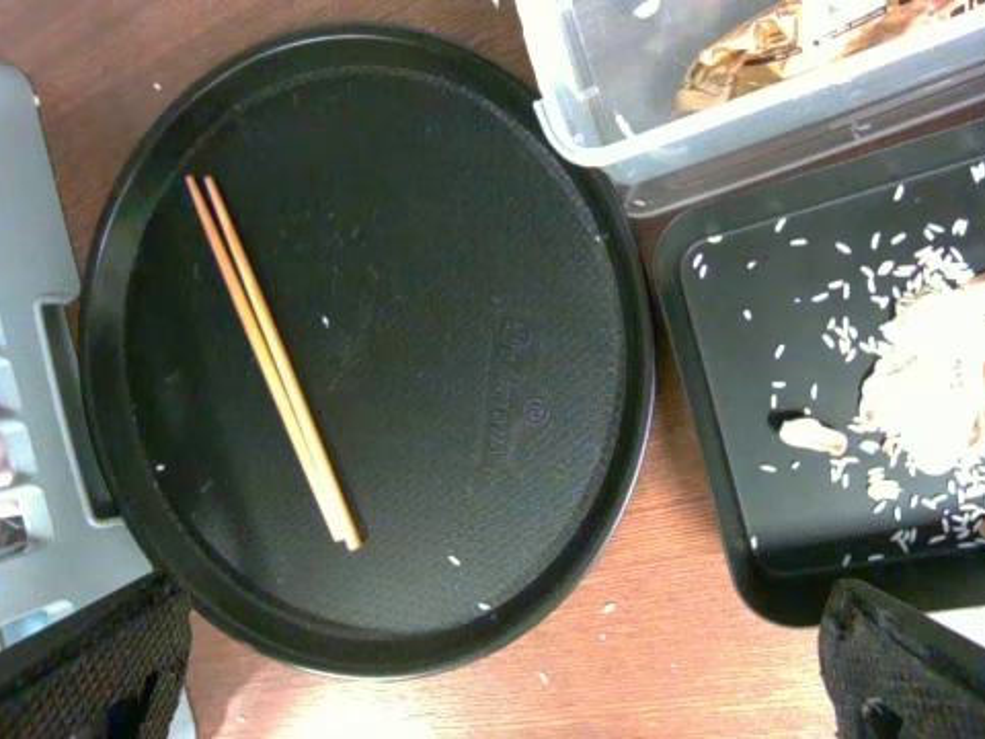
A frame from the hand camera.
Measured against the claw, the chopstick @ (x=226, y=245) lies left.
Moving straight along its axis, the tool tip reaches the level of the chopstick @ (x=226, y=245) after 32.8 centimeters.
The z-distance from the camera to the black rectangular tray @ (x=801, y=526) is 31.7 centimeters.
